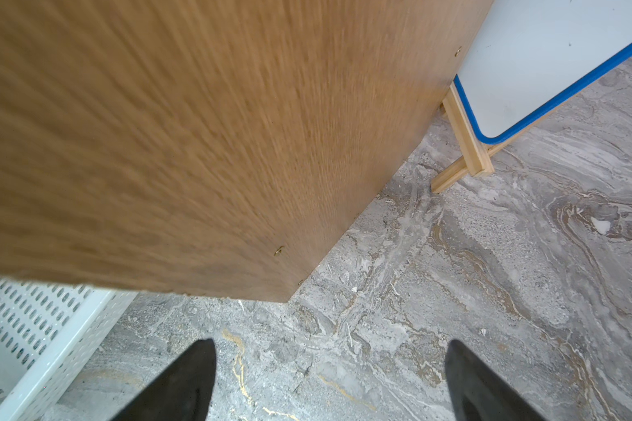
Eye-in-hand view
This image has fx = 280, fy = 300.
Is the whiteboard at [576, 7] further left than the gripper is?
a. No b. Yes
a. No
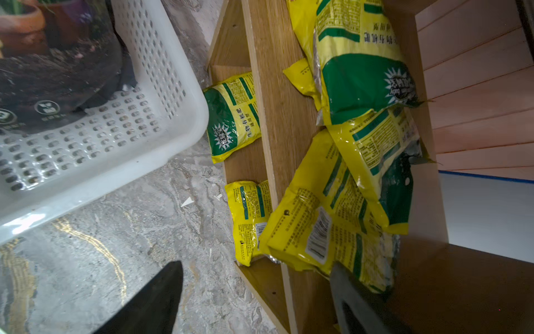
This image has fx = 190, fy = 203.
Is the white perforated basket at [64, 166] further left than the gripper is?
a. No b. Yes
b. Yes
